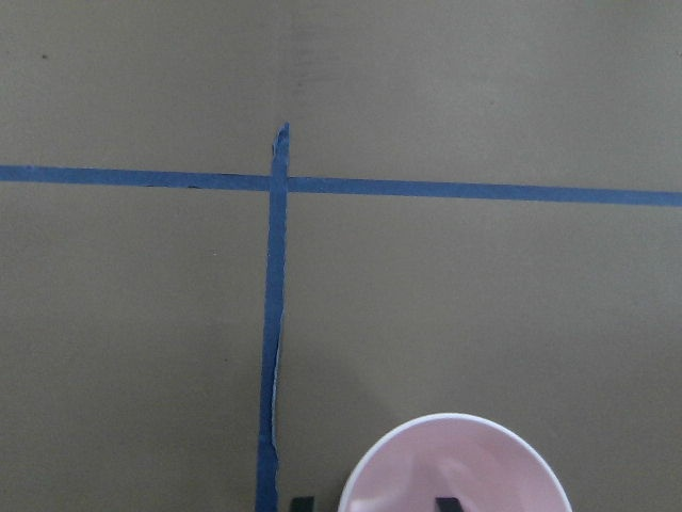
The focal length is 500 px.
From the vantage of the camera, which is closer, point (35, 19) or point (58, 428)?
point (58, 428)

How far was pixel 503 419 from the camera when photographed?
9.93 inches

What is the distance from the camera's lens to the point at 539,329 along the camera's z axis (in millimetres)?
270

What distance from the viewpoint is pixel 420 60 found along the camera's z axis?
1.077 feet

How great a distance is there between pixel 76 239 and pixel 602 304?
0.952ft

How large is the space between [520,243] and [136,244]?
0.704ft

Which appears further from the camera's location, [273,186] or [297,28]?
[297,28]

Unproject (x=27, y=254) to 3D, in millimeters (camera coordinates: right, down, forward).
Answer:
(-164, -2, 258)

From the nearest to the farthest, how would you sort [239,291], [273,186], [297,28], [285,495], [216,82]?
[285,495], [239,291], [273,186], [216,82], [297,28]

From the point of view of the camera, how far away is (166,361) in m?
0.25

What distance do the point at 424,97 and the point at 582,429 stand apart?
213 mm

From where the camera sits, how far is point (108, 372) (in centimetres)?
24.2

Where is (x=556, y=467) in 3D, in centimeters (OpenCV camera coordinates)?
(10.7, 10.3, 24.5)

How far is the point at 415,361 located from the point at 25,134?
25.3cm

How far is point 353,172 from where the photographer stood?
294 mm

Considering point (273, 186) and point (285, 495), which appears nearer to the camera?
point (285, 495)

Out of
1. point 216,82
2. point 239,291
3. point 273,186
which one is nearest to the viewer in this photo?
point 239,291

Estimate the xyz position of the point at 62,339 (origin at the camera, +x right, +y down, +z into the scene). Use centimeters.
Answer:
(-13.8, 4.0, 24.5)

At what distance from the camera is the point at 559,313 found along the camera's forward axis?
0.900 ft

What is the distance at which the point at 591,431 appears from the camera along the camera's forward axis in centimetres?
25.3

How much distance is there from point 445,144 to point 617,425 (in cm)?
18.2

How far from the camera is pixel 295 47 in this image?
32.2 centimetres

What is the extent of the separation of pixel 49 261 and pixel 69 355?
0.170 feet
